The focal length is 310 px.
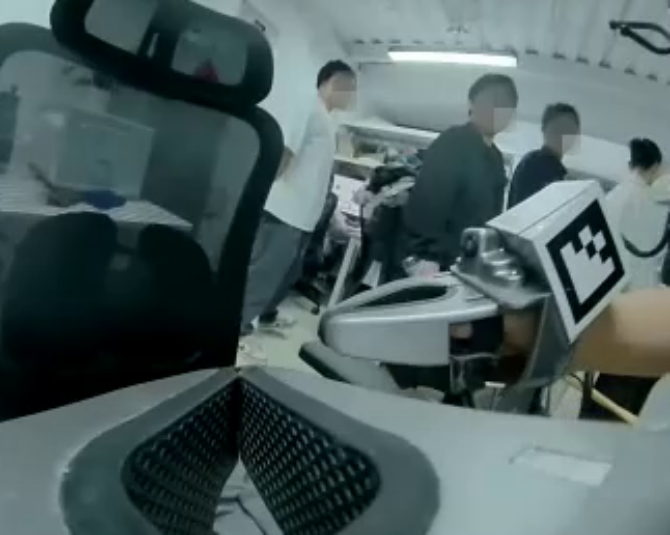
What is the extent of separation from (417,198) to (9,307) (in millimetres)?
1190

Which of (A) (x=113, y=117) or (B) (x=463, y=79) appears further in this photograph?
(B) (x=463, y=79)

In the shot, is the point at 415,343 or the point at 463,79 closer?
the point at 415,343

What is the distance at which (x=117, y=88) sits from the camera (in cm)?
31.4

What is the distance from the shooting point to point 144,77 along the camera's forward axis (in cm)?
34.0

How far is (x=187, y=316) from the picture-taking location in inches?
18.21

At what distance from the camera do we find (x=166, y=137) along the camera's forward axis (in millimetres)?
391

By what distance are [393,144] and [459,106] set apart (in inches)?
34.95

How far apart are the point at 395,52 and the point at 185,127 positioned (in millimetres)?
2819

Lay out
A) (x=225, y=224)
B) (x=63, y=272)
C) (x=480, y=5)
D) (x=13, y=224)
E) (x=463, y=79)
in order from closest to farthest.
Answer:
(x=13, y=224)
(x=63, y=272)
(x=225, y=224)
(x=480, y=5)
(x=463, y=79)

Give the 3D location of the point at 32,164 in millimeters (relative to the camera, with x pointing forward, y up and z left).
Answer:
(244, 114, 360)

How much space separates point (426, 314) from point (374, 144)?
3.623 m

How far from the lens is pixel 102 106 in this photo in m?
0.304

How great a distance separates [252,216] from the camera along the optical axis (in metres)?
0.528

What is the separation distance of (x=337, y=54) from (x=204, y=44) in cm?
321.1

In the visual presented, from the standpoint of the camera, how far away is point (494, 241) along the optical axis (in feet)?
0.728

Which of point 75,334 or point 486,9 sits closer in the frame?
point 75,334

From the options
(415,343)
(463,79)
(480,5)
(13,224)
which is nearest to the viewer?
(415,343)

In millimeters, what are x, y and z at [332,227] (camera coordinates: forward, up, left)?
(2705, 339, 10)

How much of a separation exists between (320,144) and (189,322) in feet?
3.900

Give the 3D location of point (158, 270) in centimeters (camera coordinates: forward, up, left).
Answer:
(41.0, -1.3, 25.3)

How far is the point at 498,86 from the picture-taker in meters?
1.140

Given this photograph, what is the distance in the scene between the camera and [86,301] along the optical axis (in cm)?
33.0
